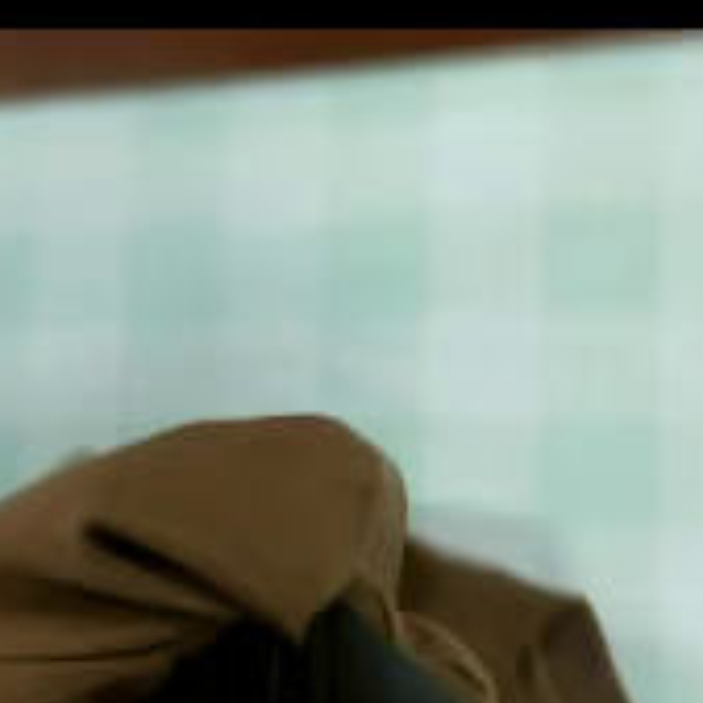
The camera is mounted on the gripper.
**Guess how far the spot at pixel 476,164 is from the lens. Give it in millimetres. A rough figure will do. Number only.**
362

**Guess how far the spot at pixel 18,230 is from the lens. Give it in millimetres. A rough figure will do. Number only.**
393

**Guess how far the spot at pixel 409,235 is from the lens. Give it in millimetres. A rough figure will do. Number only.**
362

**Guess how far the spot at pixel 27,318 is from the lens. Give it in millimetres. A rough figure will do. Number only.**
386

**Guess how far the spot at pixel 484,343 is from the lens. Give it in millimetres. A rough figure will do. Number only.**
349

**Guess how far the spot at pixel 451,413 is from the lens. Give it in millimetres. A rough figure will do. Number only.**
346

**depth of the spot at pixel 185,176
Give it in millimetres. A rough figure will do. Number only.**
383

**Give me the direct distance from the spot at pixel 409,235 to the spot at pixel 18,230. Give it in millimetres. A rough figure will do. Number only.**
163

